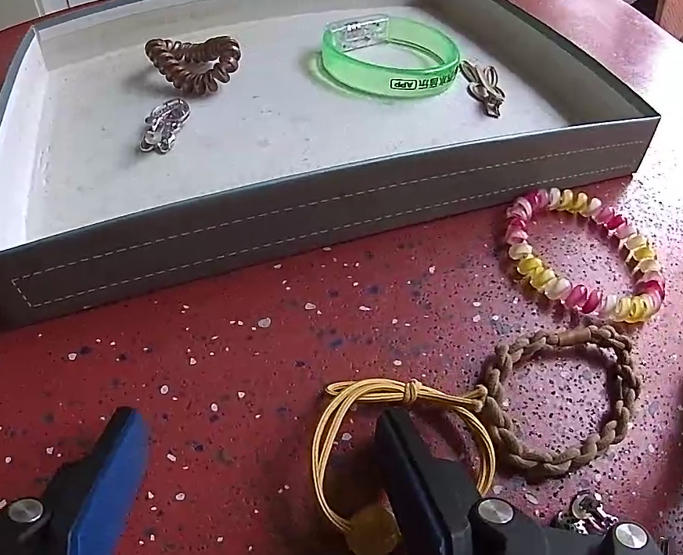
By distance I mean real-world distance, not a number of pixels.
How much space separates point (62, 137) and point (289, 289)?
147mm

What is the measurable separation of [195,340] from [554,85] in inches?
9.45

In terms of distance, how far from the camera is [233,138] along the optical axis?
0.200 metres

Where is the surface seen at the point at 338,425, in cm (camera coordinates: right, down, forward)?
(0.0, 4.0, 12.6)

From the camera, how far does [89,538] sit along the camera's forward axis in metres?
0.067

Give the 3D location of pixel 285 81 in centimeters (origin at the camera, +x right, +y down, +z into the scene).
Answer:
(-2.6, -10.1, 23.3)

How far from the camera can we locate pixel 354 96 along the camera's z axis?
0.225 metres

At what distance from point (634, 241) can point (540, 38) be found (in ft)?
0.472

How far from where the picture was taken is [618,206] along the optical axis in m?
0.199

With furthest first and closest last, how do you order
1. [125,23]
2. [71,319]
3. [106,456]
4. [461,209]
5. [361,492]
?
[125,23] > [461,209] > [71,319] > [361,492] > [106,456]

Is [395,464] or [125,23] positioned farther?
[125,23]

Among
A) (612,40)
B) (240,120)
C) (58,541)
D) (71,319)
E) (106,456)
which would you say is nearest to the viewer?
(58,541)

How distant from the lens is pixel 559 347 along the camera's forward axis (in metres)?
0.147

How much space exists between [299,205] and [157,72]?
159 mm

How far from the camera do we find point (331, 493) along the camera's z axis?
0.388 feet

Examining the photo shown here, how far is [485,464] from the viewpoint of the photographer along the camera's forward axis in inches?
4.80

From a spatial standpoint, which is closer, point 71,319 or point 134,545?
point 134,545

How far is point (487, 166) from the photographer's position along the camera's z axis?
0.545 feet

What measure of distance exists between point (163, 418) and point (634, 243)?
19.0 centimetres

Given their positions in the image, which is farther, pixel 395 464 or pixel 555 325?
pixel 555 325

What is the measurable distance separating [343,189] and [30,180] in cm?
14.6

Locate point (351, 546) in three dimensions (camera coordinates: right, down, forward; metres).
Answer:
(0.005, 0.067, 0.108)

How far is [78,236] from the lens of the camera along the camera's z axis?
0.120m
